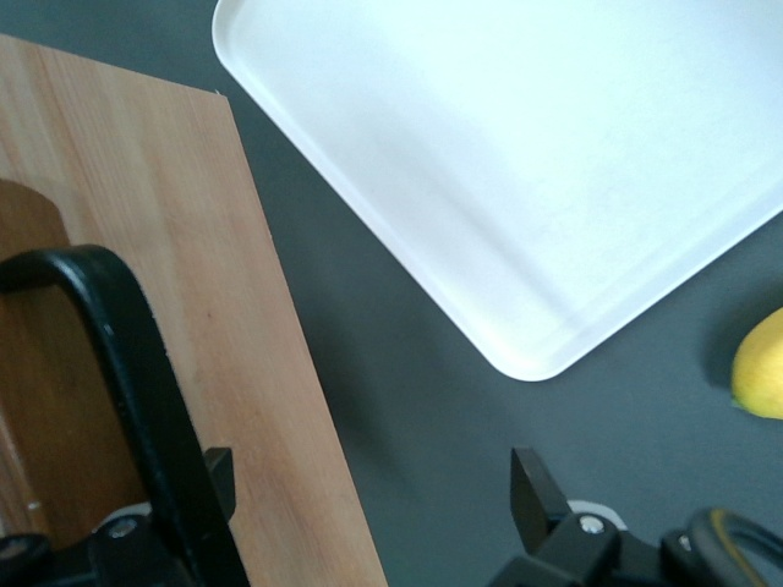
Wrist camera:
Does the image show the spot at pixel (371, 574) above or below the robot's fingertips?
Below

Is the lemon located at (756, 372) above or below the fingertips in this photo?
Above

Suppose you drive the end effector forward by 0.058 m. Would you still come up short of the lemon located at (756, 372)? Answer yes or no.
Yes

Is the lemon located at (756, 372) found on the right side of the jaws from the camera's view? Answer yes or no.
Yes

